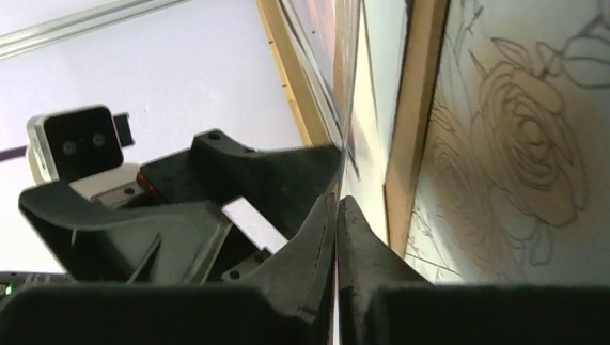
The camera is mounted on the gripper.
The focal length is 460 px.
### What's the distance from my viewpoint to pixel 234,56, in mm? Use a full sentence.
The distance from the camera to pixel 234,56 is 897 millimeters.

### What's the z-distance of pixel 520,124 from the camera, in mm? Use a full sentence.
From the viewpoint of this photo, pixel 520,124 is 66 millimeters away.

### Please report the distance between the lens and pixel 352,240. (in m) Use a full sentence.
The camera is separated from pixel 352,240 by 0.102 meters.

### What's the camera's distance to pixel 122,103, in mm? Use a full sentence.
Pixel 122,103 lies at roughly 890 millimeters from the camera.

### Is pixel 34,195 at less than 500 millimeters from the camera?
Yes

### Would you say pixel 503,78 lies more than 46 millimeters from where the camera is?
Yes

